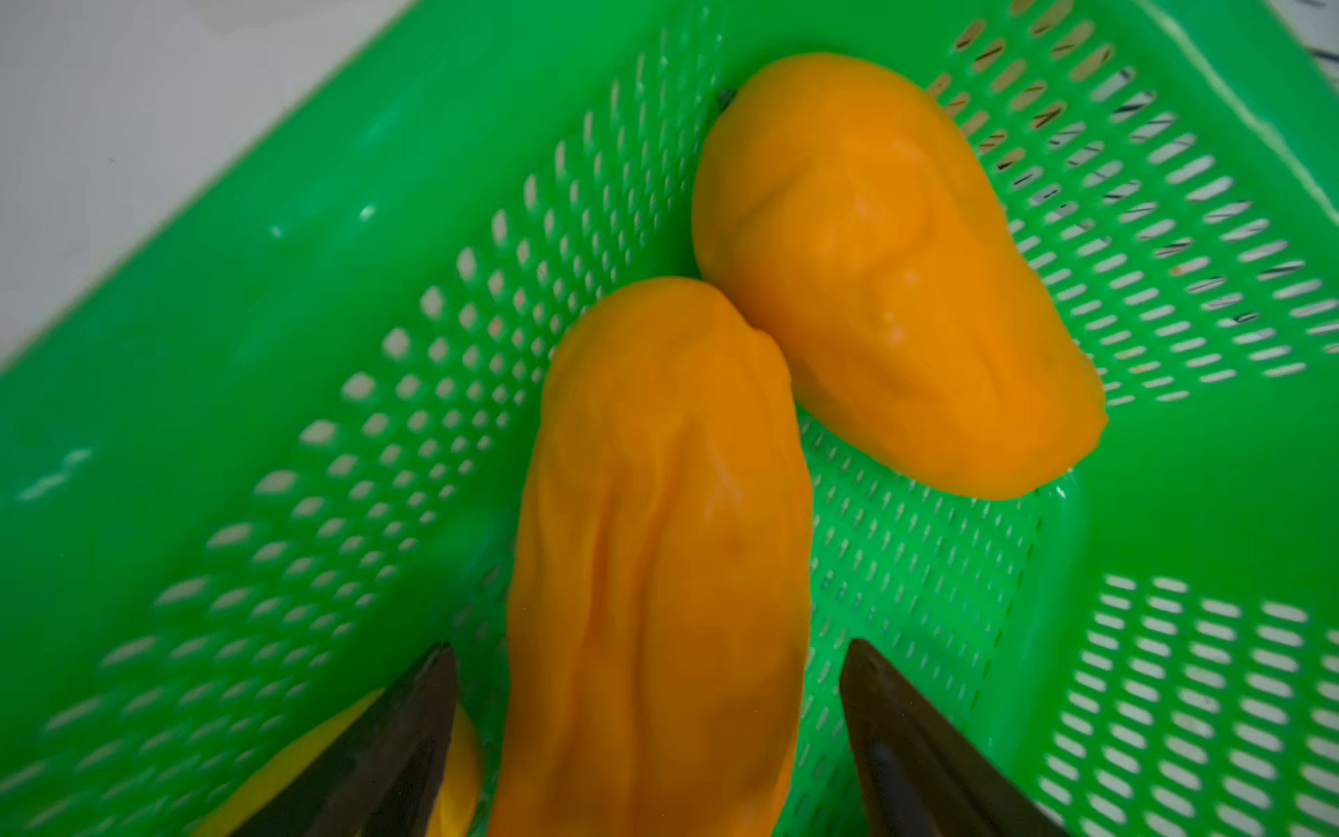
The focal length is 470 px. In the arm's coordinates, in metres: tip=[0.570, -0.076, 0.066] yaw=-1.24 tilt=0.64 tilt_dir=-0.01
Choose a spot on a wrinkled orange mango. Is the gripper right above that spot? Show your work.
Wrinkled orange mango: at (853, 239)
Going straight down, the gripper lands at: (656, 670)
Offset right in the picture ≈ 0.043 m
Offset up in the picture ≈ 0.086 m
Picture right, in the arm's axes = (cos(yaw), sin(yaw)) = (cos(-1.24), sin(-1.24)) = (0.325, -0.946)
Picture up, in the arm's axes = (-sin(yaw), cos(yaw)) = (0.946, 0.325)
Move = offset right × picture right + offset up × picture up = 0.043 × (0.325, -0.946) + 0.086 × (0.946, 0.325) = (0.095, -0.013) m
New position = tip + move = (0.570, -0.076) + (0.095, -0.013) = (0.665, -0.089) m
Distance to move = √(0.095² + (-0.013)²) = 0.096 m
Lined up (within 0.02 m)? 0.096 ≥ 0.02, so no
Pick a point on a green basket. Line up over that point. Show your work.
Green basket: at (267, 423)
Going straight down, the gripper lands at: (656, 670)
Offset right in the picture ≈ -0.058 m
Offset up in the picture ≈ 0.043 m
Picture right, in the arm's axes = (cos(yaw), sin(yaw)) = (cos(-1.24), sin(-1.24)) = (0.325, -0.946)
Picture up, in the arm's axes = (-sin(yaw), cos(yaw)) = (0.946, 0.325)
Move = offset right × picture right + offset up × picture up = -0.058 × (0.325, -0.946) + 0.043 × (0.946, 0.325) = (0.022, 0.069) m
New position = tip + move = (0.570, -0.076) + (0.022, 0.069) = (0.592, -0.007) m
Distance to move = √(0.022² + 0.069²) = 0.072 m
Lined up to begin with (within 0.02 m)? 0.072 ≥ 0.02, so no
